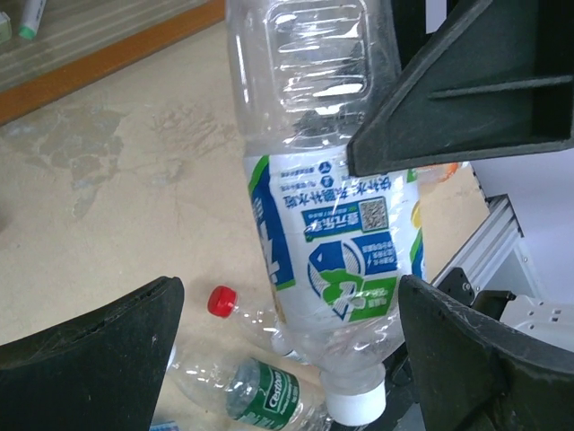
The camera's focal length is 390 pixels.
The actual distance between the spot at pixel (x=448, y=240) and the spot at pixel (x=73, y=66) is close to 58.9 cm.
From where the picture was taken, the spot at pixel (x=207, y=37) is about 46.5 cm away.
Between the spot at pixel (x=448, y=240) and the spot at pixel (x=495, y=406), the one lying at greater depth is the spot at pixel (x=448, y=240).
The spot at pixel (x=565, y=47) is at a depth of 12.2 cm.
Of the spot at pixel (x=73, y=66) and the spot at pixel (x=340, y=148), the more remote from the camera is the spot at pixel (x=73, y=66).
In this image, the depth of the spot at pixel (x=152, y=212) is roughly 42.4 cm.
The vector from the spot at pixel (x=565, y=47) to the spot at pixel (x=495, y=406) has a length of 11.8 cm.
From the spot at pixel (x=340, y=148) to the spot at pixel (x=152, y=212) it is 33.3 cm.
